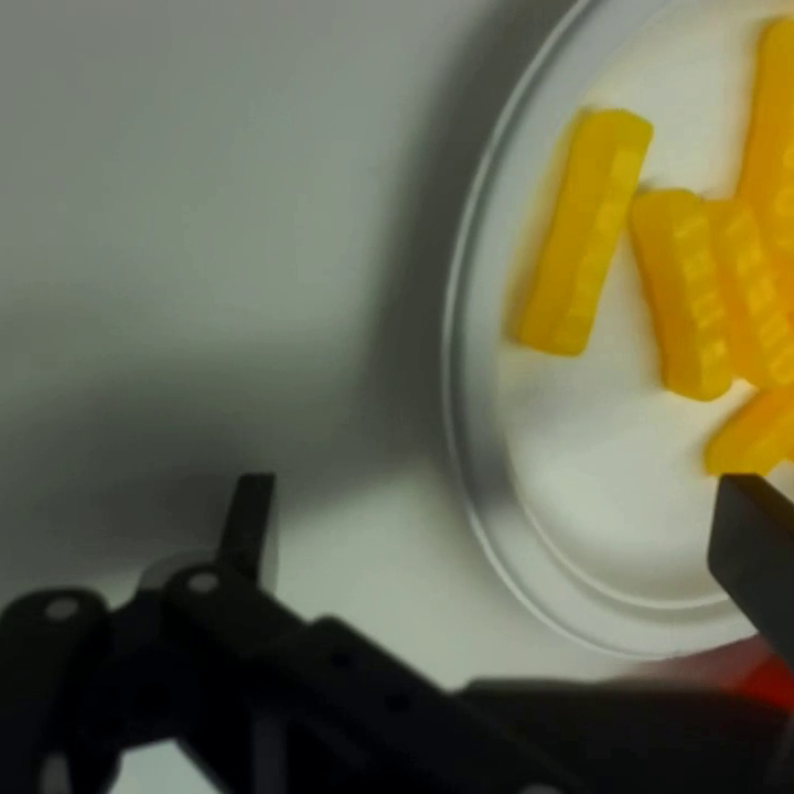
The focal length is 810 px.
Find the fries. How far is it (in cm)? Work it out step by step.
Pixel: (689, 298)
Endpoints: (664, 190), (700, 399)
Size in the image = sqrt((700 - 664)**2 + (399 - 190)**2) = 212 px
True size ~ 5.1 cm
Distance = focal length * true size / size in the image = 810 * 5.1 / 212 = 19.5 cm
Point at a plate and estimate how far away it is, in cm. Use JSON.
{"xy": [585, 475], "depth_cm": 20.7}
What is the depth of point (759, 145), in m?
0.196
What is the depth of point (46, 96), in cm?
13.1
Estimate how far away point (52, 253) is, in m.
0.138
